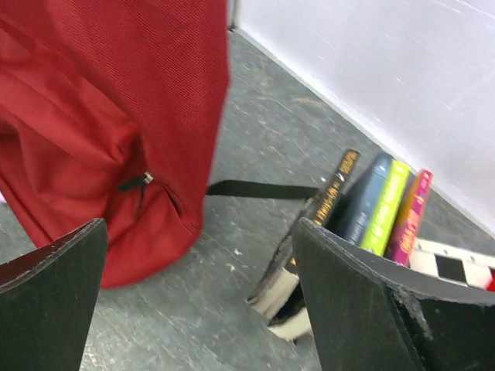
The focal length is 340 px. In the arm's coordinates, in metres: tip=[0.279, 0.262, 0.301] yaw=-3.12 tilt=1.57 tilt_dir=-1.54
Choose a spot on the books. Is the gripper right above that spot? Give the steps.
Books: pixel (373, 205)
Spot straight below the gripper: (182, 364)
Gap right in the image ≈ 0.190 m
Gap up in the image ≈ 0.124 m
Image right, in the arm's axes = (cos(yaw), sin(yaw)) = (cos(-3.12), sin(-3.12)) = (-1.000, -0.022)
Image up, in the arm's axes = (-sin(yaw), cos(yaw)) = (0.022, -1.000)
Move = gap right × image right + gap up × image up = 0.190 × (-1.000, -0.022) + 0.124 × (0.022, -1.000) = (-0.187, -0.128) m
Target = tip + move = (0.279, 0.262) + (-0.187, -0.128) = (0.092, 0.134) m
Length of the move = √((-0.187)² + (-0.128)²) = 0.227 m
Lined up (within 0.02 m)? 0.227 ≥ 0.02, so no
